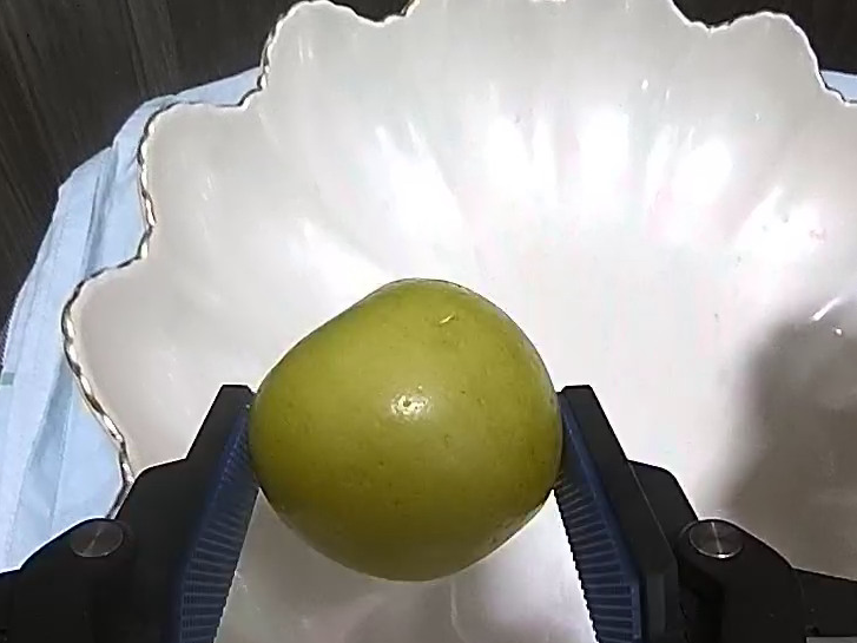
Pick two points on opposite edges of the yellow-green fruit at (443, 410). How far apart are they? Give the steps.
True span ≈ 4.3 cm
Edge pixels: (288, 522), (533, 347)
Apparent span = √((533 − 288)² + (522 − 347)²) = 301 px
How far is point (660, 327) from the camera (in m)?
0.236
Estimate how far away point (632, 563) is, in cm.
6.7
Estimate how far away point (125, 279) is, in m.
0.165
